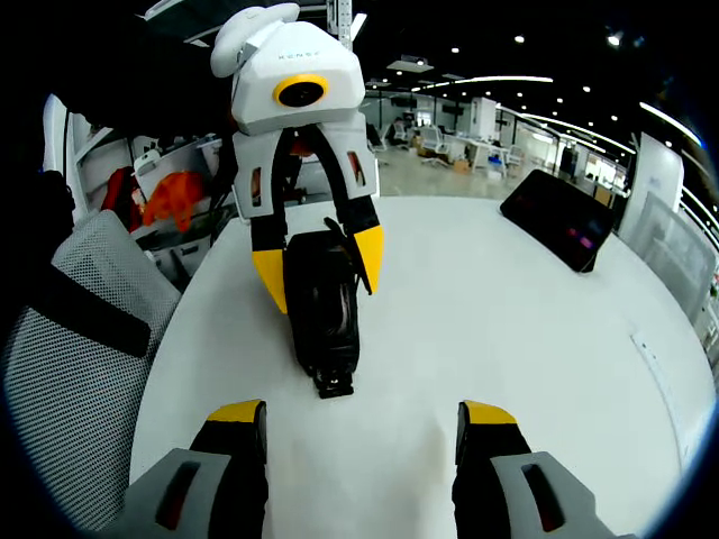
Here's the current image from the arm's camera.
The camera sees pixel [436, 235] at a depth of 0.34 meters.
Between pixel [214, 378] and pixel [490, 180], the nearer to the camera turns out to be pixel [214, 378].
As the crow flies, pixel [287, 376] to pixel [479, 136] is 5.57 meters.
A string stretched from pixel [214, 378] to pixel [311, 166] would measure 1.10 meters.
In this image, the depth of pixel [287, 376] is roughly 0.17 meters.
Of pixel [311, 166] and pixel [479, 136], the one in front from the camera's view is pixel [311, 166].
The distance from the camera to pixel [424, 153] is 3.93 meters.
